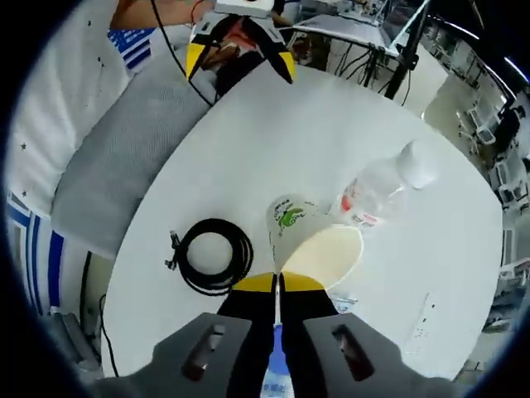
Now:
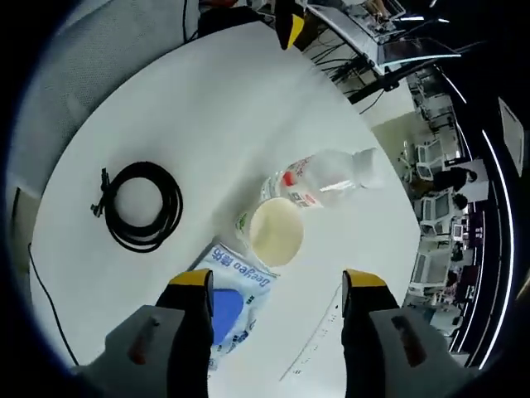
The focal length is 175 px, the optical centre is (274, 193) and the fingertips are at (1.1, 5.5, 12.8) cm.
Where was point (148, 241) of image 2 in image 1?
[224, 285]
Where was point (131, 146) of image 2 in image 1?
[193, 207]
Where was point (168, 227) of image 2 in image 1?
[242, 270]
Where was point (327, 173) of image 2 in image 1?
[382, 185]
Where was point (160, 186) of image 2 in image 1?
[227, 236]
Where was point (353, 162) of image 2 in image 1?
[397, 166]
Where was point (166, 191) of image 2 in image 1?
[234, 239]
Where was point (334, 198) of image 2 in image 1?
[393, 209]
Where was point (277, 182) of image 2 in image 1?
[338, 208]
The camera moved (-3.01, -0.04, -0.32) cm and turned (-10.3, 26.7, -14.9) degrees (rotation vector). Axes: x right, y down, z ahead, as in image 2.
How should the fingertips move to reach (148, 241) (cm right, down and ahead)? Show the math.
Match in image 1: (224, 285)
Lens distortion: too large to triangulate
Depth by eye ~ 17.0 cm
Right of the camera ~ -15.7 cm
Down from the camera ~ 6.0 cm
Offset = (right, down, depth) - fingertips = (-15.7, 6.0, 17.0) - (1.1, 5.5, 12.8) = (-16.8, 0.5, 4.2) cm
Would the fingertips close on that exact spot? no
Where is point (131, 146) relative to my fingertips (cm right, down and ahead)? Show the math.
Match in image 1: (193, 207)
Lens distortion: too large to triangulate
Depth by eye ~ 17.3 cm
Right of the camera ~ -19.6 cm
Down from the camera ~ -6.4 cm
Offset = (right, down, depth) - fingertips = (-19.6, -6.4, 17.3) - (1.1, 5.5, 12.8) = (-20.7, -11.9, 4.5) cm
Would the fingertips close on that exact spot? no
